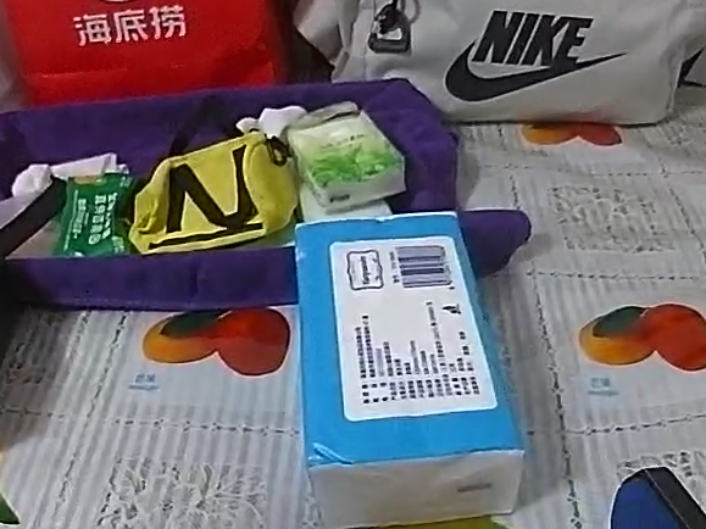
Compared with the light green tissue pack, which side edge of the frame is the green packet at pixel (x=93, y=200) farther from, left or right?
right
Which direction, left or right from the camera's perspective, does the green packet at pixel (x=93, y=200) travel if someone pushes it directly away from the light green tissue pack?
left
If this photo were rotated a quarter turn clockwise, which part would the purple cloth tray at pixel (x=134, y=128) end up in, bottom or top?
top
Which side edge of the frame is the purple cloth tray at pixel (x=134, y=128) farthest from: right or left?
right
